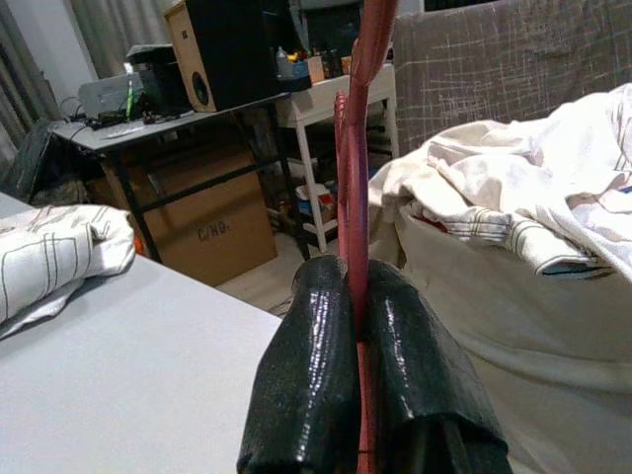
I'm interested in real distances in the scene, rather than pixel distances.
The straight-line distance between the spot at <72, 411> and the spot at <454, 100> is 23.7 in.
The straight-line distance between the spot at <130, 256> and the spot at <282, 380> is 14.9 in.
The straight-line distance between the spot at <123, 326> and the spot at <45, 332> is 2.6 in.
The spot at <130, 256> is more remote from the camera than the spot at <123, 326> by 3.8 in.
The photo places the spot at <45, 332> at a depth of 12.1 in.
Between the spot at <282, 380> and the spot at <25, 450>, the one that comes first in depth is the spot at <282, 380>.
